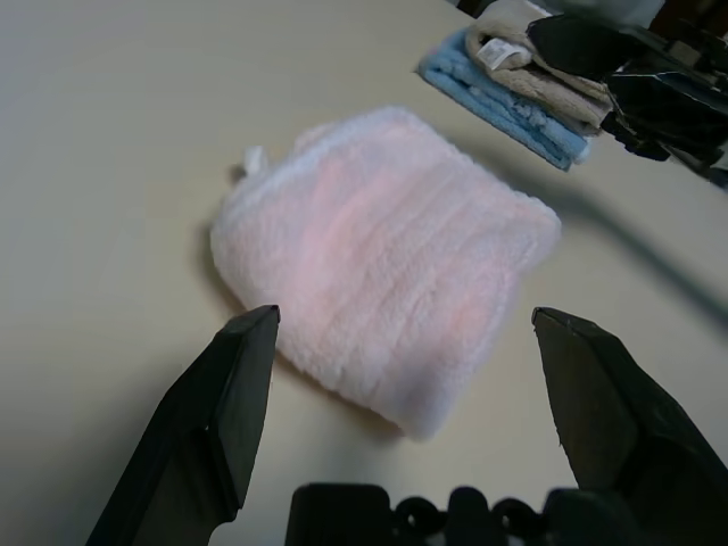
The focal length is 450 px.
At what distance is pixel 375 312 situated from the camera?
0.18 metres

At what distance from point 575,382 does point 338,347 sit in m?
0.10

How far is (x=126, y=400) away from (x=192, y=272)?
6.1 centimetres

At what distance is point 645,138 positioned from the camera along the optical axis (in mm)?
274

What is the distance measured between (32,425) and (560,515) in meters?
0.15

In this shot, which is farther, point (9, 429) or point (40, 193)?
point (40, 193)

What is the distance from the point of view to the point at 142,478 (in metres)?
0.06

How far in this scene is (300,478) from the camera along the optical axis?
0.17 metres

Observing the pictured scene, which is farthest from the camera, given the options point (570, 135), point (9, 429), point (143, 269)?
point (570, 135)

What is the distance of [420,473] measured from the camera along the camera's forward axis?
0.19 metres

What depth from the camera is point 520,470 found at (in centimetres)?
20.7

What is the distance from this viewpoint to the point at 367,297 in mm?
186

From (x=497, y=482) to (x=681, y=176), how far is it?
58.2 centimetres

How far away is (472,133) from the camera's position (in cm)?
40.1

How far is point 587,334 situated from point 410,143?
169 millimetres

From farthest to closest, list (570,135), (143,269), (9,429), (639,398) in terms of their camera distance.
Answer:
(570,135), (143,269), (9,429), (639,398)

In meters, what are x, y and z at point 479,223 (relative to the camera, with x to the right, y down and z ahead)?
(0.057, -0.026, 0.222)

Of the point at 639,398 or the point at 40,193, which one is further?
the point at 40,193

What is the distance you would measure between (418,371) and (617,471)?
0.10 metres

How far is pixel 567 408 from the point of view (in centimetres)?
10.2

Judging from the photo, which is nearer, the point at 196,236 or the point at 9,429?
the point at 9,429

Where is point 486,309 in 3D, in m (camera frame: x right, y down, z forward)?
(0.052, 0.014, 0.193)

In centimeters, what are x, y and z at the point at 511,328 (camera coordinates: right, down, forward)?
(8.7, 3.0, 26.5)
